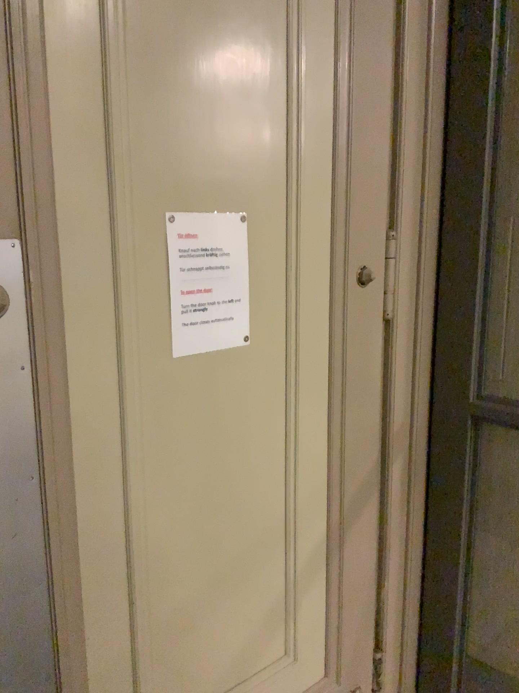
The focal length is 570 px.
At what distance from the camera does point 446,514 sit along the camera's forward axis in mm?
1806

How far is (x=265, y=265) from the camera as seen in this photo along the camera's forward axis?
52.2 inches

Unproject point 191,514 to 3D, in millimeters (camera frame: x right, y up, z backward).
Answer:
(-149, -391, -1282)

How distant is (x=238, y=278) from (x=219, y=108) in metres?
0.36

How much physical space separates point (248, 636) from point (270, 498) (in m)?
0.36

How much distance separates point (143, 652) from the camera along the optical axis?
48.5 inches

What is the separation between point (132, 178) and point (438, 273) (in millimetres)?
991

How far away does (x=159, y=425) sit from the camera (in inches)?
47.1

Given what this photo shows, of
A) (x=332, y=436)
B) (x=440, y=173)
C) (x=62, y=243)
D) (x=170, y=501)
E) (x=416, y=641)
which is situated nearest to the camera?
(x=62, y=243)

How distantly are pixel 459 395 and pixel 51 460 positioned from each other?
3.84 feet

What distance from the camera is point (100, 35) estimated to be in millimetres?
1001

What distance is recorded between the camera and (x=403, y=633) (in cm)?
189

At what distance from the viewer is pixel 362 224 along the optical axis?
4.96ft

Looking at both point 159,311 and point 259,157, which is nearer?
point 159,311

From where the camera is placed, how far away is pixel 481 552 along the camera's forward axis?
192 centimetres

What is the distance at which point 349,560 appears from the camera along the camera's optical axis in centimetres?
166

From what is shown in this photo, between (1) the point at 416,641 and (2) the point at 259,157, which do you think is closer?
(2) the point at 259,157

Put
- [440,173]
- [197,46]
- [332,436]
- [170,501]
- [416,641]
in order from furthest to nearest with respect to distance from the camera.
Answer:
[416,641] → [440,173] → [332,436] → [170,501] → [197,46]

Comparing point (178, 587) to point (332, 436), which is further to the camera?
point (332, 436)

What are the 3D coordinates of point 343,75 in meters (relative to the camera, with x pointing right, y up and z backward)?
(0.20, 0.63, -1.38)

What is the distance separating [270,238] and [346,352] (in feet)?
1.27

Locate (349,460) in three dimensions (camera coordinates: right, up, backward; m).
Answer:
(0.25, -0.34, -1.59)

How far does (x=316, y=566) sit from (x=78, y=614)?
68cm
